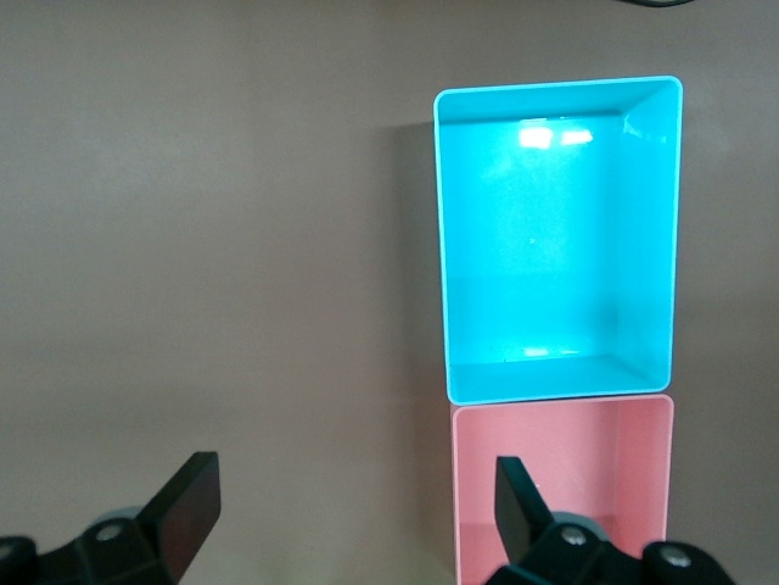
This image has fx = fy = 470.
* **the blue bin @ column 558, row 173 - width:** 25.1 cm.
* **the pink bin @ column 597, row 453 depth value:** 62.8 cm.
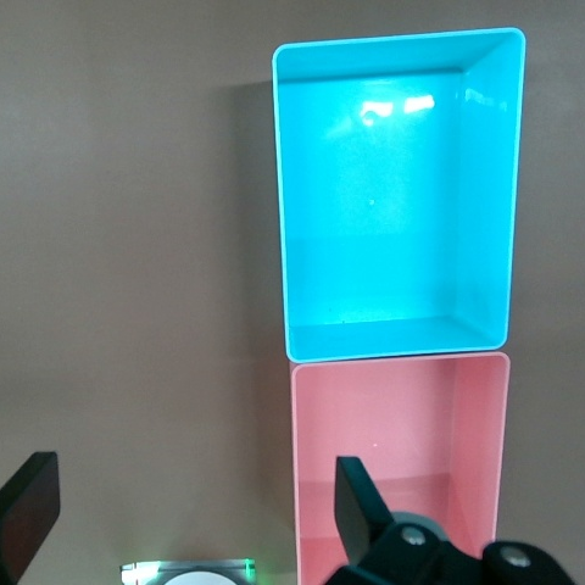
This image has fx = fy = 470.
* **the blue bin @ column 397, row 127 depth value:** 55.9 cm.
